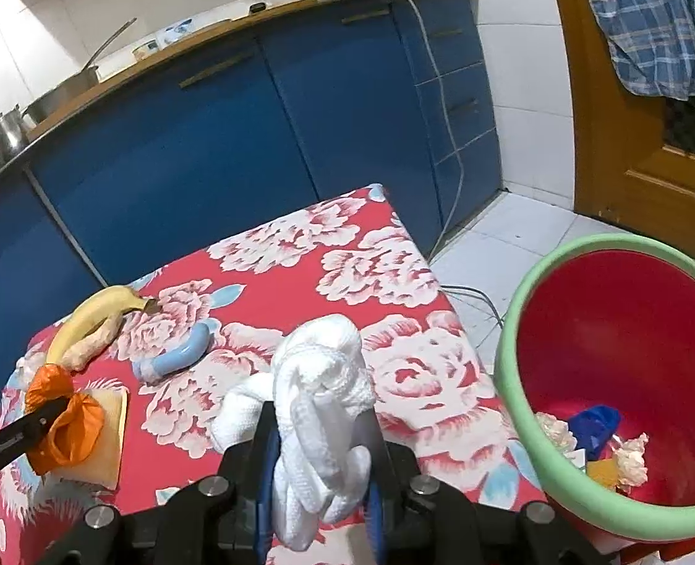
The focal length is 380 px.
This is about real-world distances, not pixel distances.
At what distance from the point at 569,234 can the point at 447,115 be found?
1.771 ft

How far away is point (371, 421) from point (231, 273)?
0.309m

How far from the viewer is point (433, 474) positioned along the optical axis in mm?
169

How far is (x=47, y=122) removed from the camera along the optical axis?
404 mm

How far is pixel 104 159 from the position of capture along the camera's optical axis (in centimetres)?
50.9

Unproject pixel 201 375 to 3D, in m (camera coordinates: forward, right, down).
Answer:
(0.272, -0.112, 0.071)

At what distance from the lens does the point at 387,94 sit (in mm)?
842

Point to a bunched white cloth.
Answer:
[322, 390]

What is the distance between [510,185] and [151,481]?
1.434m

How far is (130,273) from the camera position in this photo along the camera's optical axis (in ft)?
1.985

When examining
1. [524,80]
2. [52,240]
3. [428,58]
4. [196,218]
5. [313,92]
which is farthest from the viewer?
[524,80]

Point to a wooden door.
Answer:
(650, 142)

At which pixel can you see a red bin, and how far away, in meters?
(637,340), 0.305 meters

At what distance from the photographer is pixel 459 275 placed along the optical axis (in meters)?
1.092

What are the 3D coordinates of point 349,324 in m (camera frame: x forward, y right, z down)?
(0.135, 0.001, 0.015)

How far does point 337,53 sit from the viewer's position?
0.719 m

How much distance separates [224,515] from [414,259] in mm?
260

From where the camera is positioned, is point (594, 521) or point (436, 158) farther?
point (436, 158)

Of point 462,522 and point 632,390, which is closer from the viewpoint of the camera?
point 462,522

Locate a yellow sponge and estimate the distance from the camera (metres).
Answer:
(113, 436), 0.232 metres

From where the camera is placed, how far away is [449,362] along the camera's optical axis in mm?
221
